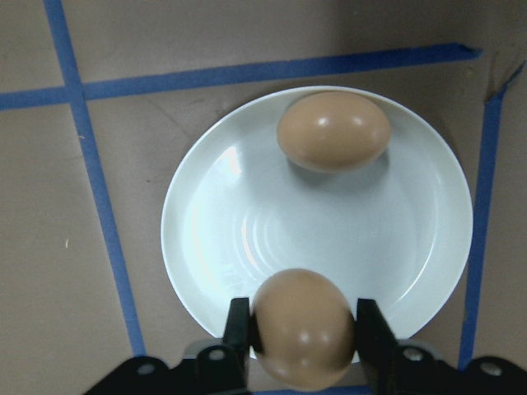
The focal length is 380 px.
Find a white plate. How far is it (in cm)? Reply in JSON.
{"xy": [247, 246], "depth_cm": 24.4}
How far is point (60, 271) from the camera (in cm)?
25.9
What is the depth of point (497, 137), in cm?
22.2
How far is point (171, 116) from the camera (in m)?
0.222
